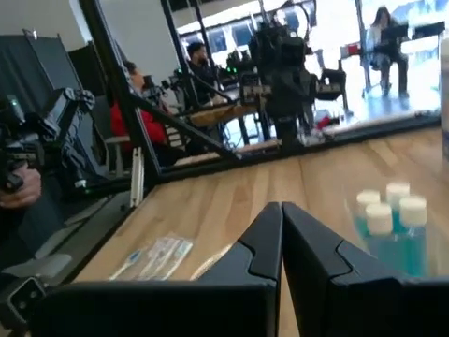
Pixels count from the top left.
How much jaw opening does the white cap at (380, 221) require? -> around 2.1 cm
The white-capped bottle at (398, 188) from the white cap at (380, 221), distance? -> around 4.7 cm
